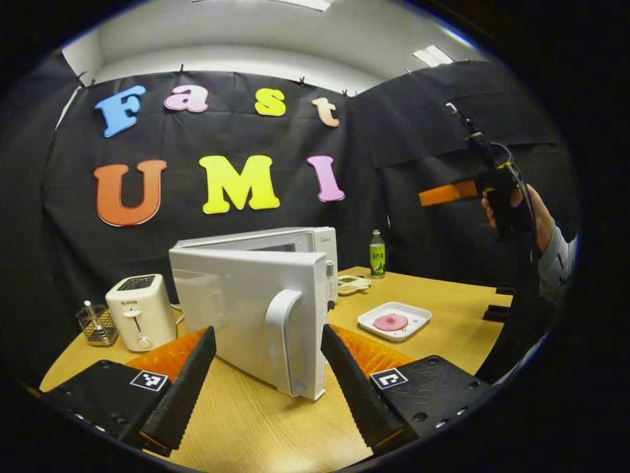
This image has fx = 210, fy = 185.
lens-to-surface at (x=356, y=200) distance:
112.9 cm.
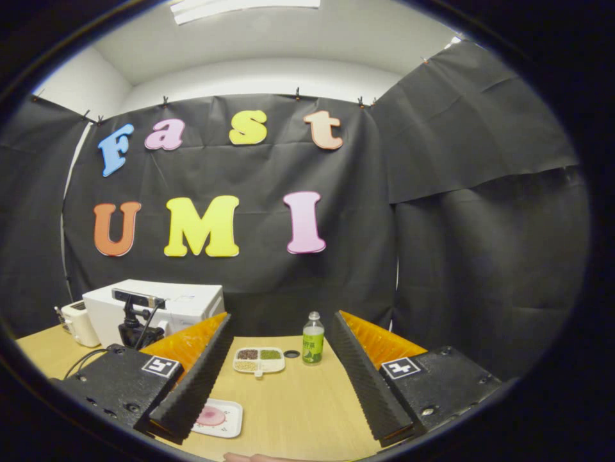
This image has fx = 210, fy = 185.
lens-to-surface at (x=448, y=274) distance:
59.1 cm.
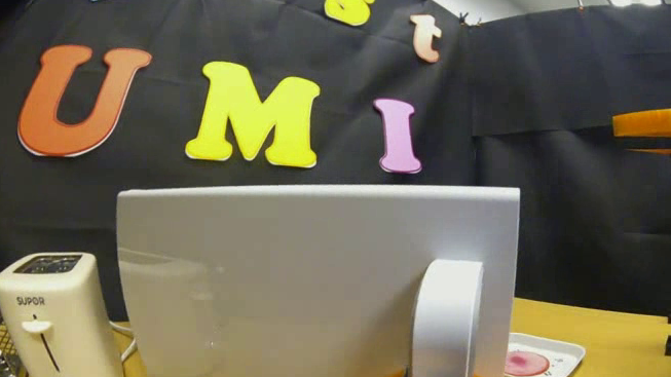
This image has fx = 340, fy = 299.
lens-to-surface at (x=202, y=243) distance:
17.3 cm.
